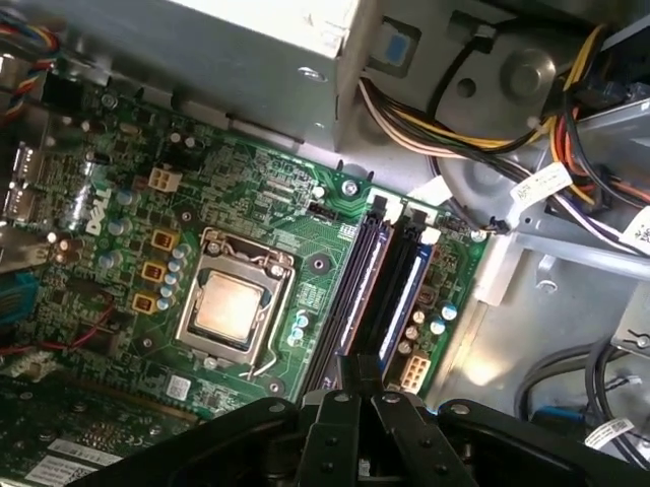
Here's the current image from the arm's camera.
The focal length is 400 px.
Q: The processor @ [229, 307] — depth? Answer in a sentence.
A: The processor @ [229, 307] is at a depth of 215 millimetres.
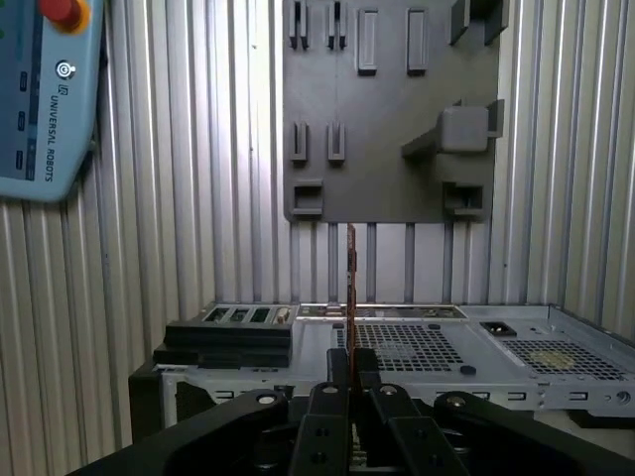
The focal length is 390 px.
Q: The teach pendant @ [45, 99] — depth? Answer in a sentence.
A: The teach pendant @ [45, 99] is at a depth of 355 millimetres.
